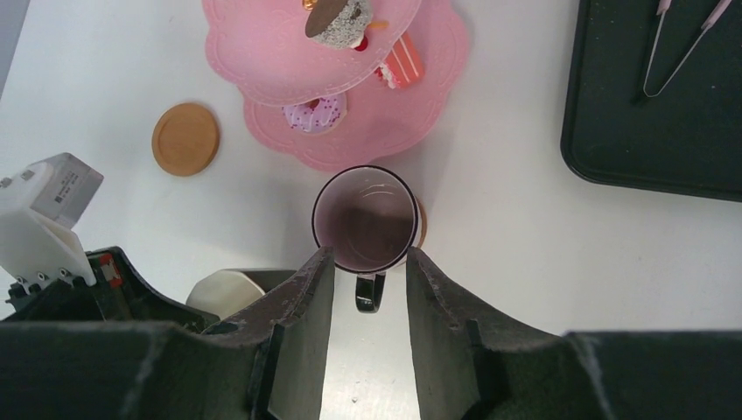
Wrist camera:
| end effector lateral offset to the brown coaster near x=186, y=129 (centimeters; use signs: + is left) | 22 |
| jaw tip to the pink doughnut distance (centimeters) | 27 |
| the black tray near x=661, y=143 lateral offset from jaws (centimeters; use signs: + is left) | -27 |
| the dark-lined mug from gripper fingertips (centimeters) | 24 |
| the black tray forward offset from fingertips along the tool axis (centimeters) | 19 |
